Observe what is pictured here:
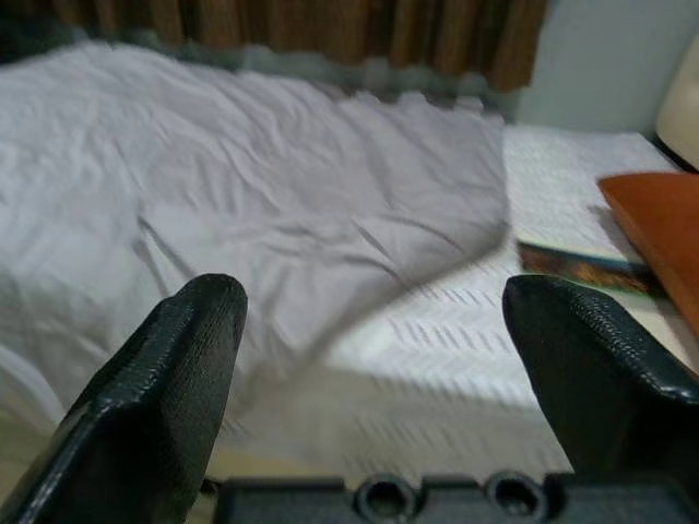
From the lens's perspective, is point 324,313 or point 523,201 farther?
point 523,201

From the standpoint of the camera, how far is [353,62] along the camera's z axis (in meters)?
1.101

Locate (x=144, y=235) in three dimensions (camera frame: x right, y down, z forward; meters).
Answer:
(-0.247, -0.029, 0.529)

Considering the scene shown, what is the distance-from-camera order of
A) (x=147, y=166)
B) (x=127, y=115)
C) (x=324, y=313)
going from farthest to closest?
(x=127, y=115) → (x=147, y=166) → (x=324, y=313)

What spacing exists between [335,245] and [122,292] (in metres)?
0.256

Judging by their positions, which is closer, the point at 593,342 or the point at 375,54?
the point at 593,342

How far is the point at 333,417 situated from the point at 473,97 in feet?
3.248

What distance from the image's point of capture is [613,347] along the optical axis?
68 millimetres

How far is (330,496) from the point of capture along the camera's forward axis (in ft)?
0.168

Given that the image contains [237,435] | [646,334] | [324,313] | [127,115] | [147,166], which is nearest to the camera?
[646,334]

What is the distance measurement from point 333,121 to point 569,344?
1.029m

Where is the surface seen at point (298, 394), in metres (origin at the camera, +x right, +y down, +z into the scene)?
(-0.061, 0.159, 0.520)

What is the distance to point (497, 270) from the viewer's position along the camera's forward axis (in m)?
0.637

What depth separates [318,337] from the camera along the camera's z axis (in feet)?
1.570

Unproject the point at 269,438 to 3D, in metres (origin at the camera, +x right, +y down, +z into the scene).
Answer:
(-0.104, 0.229, 0.566)

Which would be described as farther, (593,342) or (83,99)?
(83,99)

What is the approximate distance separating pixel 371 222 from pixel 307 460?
1.064 feet

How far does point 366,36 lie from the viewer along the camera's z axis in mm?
1093

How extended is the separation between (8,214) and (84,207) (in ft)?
0.312

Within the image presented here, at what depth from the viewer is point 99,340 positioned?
20.27 inches

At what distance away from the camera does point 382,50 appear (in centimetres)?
116.6

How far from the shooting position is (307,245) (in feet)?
1.867

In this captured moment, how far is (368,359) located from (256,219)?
0.948 ft
